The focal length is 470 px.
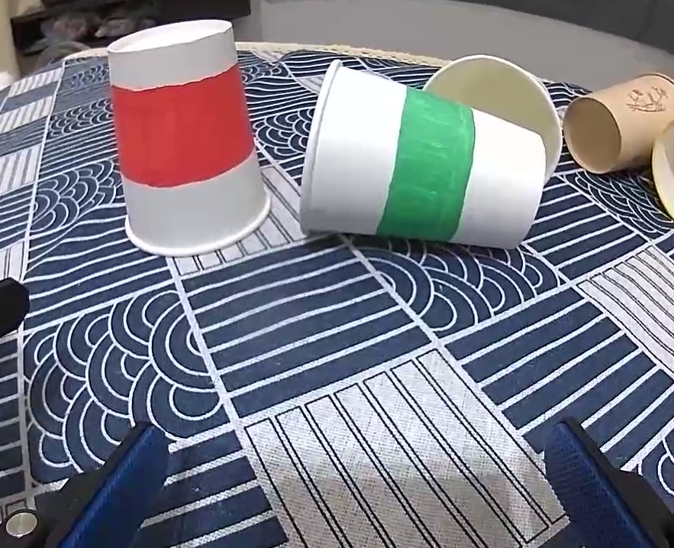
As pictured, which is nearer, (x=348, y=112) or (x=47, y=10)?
(x=348, y=112)

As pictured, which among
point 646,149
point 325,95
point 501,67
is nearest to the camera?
point 325,95

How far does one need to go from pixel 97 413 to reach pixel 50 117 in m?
0.346

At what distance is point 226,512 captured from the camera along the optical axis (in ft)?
0.376

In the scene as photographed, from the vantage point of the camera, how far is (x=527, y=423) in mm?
135

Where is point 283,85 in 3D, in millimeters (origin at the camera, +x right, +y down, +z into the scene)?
(-45, -158, 371)

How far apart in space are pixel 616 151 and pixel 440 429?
0.212 metres

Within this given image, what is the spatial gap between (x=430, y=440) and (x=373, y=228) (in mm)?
88

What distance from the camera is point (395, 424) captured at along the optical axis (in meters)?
0.137

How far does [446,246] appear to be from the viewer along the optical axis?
20.4 cm

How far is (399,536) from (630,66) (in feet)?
3.425

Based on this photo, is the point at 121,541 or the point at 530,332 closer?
the point at 121,541

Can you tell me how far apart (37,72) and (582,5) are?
3.243 feet

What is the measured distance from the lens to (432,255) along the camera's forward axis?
7.85 inches

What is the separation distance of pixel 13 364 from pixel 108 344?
0.143 ft

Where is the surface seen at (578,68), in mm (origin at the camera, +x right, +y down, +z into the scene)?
(512, -447, 842)

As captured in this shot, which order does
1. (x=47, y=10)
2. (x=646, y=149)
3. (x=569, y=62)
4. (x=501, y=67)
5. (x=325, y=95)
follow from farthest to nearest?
(x=47, y=10) → (x=569, y=62) → (x=646, y=149) → (x=501, y=67) → (x=325, y=95)

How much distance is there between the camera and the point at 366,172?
0.546ft

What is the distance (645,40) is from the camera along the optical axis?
2.413ft

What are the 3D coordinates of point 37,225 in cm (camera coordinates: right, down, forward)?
(-16.5, -2.8, 22.0)

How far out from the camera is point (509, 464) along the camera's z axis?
0.125 metres

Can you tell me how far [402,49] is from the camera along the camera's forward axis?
0.980 meters

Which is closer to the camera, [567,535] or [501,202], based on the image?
[567,535]
